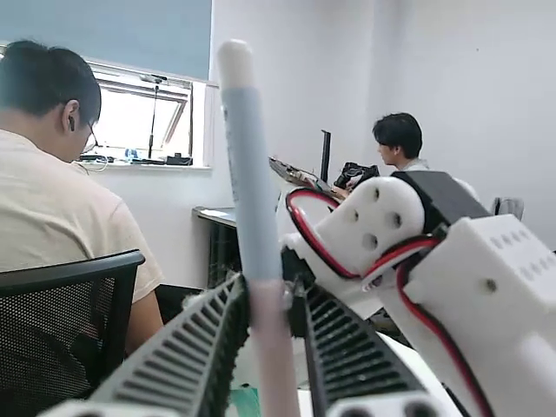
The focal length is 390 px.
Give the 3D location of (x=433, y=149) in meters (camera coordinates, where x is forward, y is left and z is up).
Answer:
(2.889, -1.130, 0.437)

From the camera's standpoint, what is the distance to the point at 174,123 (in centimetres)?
264.7

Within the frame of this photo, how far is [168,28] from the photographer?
244.9 centimetres

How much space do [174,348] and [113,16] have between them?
8.648 feet

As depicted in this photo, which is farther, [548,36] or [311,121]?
[311,121]

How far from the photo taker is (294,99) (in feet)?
10.144

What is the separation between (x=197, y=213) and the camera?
2.674m

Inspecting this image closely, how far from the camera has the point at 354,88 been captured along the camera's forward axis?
3.338m

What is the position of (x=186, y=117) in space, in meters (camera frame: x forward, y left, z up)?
(2.683, 0.634, 0.626)

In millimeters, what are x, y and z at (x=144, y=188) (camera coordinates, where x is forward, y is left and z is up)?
(2495, 854, 135)

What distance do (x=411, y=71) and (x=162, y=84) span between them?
1.859 meters

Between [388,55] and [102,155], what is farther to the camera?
[388,55]

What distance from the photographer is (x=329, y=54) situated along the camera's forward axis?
323.9cm

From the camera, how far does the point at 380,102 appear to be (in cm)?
325.7

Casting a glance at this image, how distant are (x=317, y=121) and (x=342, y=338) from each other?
321.7cm

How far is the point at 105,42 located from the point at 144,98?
0.389m

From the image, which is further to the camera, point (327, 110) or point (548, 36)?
point (327, 110)

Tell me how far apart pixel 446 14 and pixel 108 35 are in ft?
7.485

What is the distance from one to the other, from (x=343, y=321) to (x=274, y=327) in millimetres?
29

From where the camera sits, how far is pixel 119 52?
7.539 feet

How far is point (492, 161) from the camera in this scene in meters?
2.536
